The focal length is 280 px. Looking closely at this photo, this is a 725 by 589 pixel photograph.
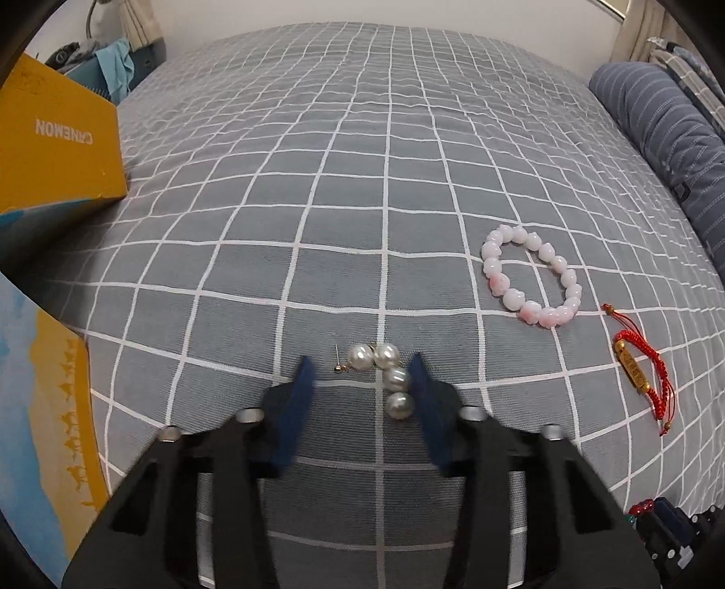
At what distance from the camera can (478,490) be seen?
0.047 m

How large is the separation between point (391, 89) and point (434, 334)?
0.364 m

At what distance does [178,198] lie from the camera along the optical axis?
7.25 inches

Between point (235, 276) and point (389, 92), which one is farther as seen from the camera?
point (389, 92)

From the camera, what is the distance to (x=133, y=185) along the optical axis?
0.212 m

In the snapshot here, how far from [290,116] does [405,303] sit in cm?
26.5

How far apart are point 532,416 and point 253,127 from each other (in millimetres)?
345

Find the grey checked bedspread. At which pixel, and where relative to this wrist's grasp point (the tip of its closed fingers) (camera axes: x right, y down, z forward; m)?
(345, 190), offset (-0.010, -0.108, 0.051)

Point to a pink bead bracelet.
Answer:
(530, 274)

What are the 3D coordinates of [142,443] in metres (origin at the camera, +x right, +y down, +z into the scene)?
(-0.106, 0.072, 0.091)

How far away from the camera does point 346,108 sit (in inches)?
10.73

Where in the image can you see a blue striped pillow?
(671, 132)

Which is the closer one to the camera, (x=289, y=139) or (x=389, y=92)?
(x=289, y=139)

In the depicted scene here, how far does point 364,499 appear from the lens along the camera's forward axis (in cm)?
8.7

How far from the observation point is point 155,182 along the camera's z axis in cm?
20.6

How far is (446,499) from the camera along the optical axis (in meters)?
0.086

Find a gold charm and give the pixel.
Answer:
[639, 376]

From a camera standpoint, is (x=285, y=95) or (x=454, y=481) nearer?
(x=454, y=481)

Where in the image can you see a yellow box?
(55, 136)

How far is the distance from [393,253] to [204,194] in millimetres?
155

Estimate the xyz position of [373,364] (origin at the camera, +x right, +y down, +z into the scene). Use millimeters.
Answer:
(6, 29, 119)

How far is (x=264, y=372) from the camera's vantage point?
0.115 m
